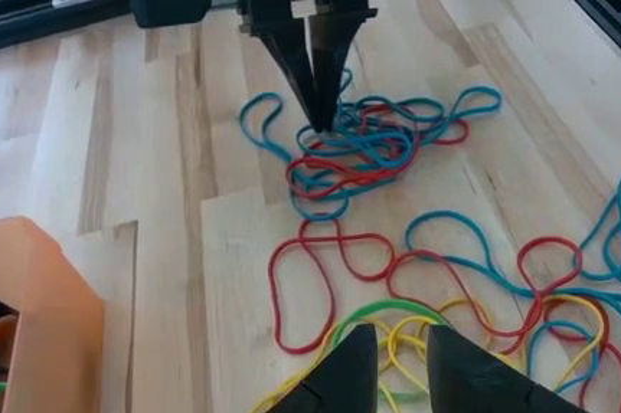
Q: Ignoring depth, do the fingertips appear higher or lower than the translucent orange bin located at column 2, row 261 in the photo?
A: The fingertips are lower in the photo.
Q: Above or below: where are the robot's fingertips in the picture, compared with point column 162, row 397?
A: In the picture, the robot's fingertips are above point column 162, row 397.
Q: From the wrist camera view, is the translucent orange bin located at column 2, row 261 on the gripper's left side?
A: Yes.
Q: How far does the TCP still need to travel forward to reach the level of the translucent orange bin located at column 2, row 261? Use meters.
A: Still 0.14 m.
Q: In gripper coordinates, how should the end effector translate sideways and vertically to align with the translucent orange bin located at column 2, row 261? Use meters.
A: It's 0.20 m to the left and 0.03 m down.
